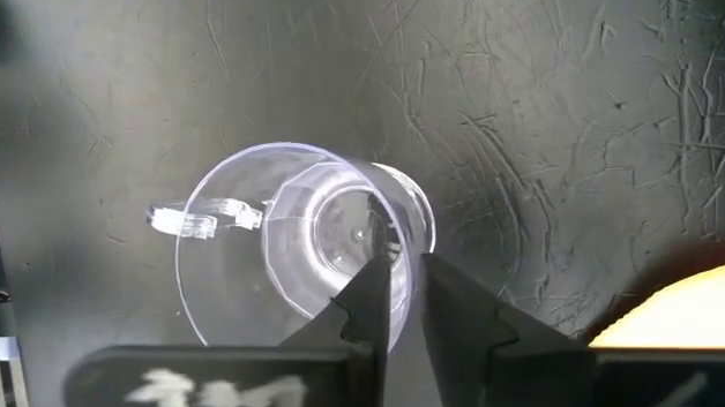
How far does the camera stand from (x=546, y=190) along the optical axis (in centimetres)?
15.9

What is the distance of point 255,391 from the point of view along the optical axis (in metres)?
0.033

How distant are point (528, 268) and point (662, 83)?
0.295ft

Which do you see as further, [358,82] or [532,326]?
[358,82]

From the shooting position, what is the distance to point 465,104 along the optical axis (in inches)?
6.56

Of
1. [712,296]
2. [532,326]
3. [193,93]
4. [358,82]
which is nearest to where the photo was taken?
[532,326]

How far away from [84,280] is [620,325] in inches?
11.92

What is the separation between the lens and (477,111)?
16.5cm

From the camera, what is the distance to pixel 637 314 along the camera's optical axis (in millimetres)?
142

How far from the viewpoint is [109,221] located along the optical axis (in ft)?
0.774

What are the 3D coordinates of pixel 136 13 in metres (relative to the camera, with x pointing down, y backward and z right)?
(-0.112, -0.219, -0.133)

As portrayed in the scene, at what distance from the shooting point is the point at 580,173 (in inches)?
6.08

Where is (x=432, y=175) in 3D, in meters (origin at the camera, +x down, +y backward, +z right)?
(-0.013, -0.173, 0.033)

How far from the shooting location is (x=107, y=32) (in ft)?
0.743

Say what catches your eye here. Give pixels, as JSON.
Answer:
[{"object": "clear glass cup", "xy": [294, 249]}]

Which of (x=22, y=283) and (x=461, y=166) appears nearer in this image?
(x=461, y=166)

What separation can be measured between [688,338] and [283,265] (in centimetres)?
14.9

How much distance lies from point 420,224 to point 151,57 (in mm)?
183
